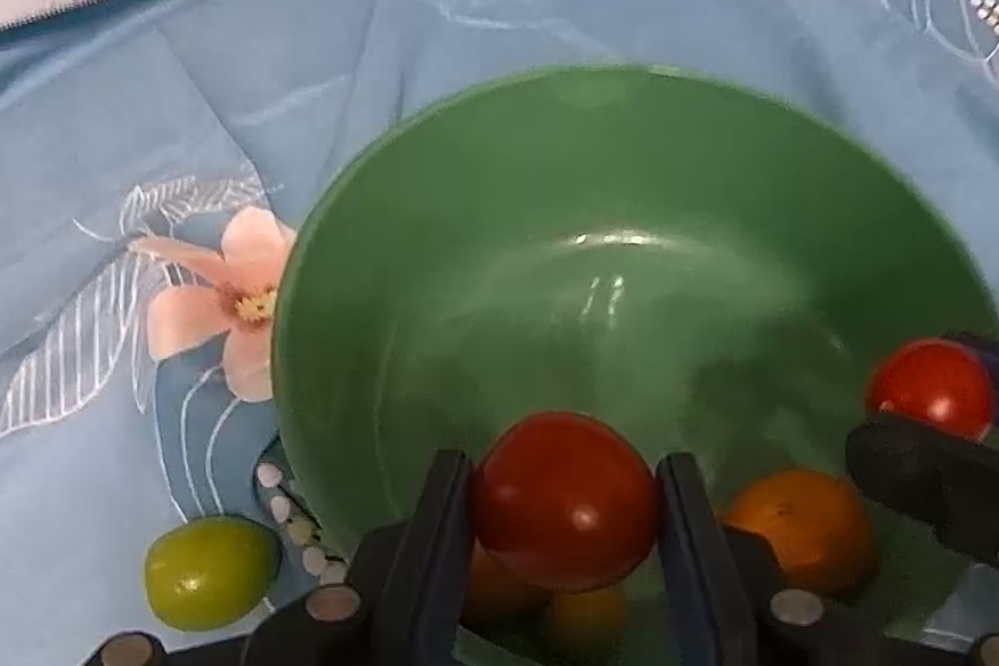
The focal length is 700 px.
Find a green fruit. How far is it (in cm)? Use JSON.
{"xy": [213, 568], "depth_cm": 17.1}
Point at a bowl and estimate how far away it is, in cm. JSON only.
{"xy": [675, 259], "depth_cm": 27.2}
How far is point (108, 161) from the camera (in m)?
0.30
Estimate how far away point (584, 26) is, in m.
0.41
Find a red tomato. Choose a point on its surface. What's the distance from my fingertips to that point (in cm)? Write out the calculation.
Where the fingertips would meet: pixel (572, 479), depth ≈ 13.1 cm
Red tomato: pixel (561, 496), depth ≈ 10.4 cm
Forward = object depth - fingertip depth = 10.4 - 13.1 = -2.7 cm
Right of the fingertips ≈ -0.2 cm
Down from the fingertips ≈ -0.4 cm
Distance = √(forward² + right² + down²) = √((-2.7)² + (-0.2)² + (-0.4)²) = 2.7 cm
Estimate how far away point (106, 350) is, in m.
0.21
